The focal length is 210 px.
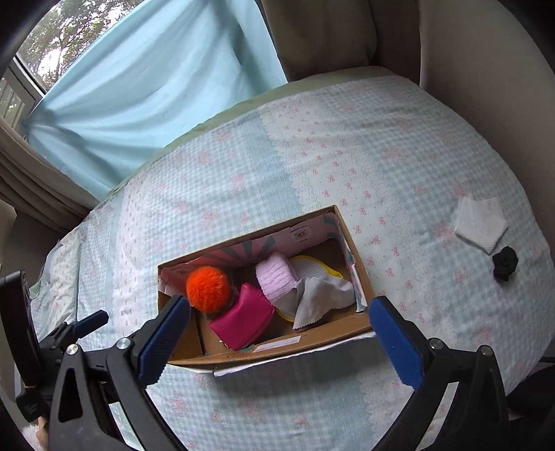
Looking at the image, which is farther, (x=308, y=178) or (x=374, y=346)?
(x=308, y=178)

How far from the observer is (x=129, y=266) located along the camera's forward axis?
19.86 inches

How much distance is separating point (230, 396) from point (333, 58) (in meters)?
1.00

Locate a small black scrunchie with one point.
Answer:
(505, 262)

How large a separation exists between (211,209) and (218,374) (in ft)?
1.16

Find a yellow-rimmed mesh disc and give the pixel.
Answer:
(311, 271)

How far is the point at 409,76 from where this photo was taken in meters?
0.55

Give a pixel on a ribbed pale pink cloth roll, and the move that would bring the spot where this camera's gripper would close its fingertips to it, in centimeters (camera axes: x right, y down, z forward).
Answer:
(276, 279), offset (-0.3, 2.5, 17.4)

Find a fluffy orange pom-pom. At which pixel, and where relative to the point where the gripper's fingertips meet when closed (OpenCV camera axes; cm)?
(208,288), offset (-10.3, 3.8, 16.5)

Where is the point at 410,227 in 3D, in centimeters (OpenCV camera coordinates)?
(23.0, -1.7, 32.0)

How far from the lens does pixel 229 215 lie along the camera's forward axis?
452mm

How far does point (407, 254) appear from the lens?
30.6 cm

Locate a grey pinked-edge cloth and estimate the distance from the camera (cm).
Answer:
(321, 298), 29.2 cm

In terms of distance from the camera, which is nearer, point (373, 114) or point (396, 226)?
point (396, 226)

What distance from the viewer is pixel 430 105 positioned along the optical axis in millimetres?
390

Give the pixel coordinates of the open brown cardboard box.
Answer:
[278,341]

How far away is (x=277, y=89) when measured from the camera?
0.60 meters

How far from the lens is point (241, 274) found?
38.1 cm

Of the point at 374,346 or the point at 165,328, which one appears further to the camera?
the point at 374,346

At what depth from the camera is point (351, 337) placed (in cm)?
21.3

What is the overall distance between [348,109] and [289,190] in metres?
0.29

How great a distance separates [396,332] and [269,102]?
68.3 centimetres

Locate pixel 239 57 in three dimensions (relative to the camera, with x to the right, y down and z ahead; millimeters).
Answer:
(-160, -748, 643)
